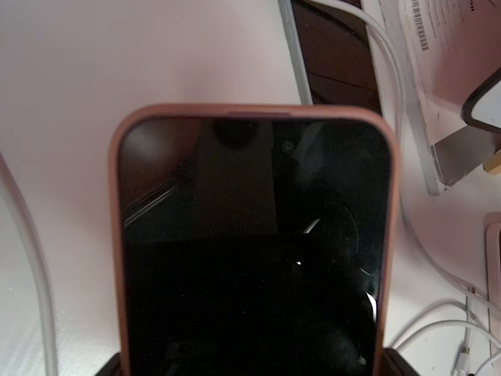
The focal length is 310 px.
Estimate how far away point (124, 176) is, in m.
0.075
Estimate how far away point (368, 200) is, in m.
0.079
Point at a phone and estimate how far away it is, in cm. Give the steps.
Pixel: (252, 195)
Edges: (116, 286), (386, 286)
Size in pixels = 386 - 116 = 270 px
Actual size ≈ 7.1 cm
Depth = focal length · actual size / size in pixels = 310 · 7.1 / 270 = 8.2 cm
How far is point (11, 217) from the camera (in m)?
0.142
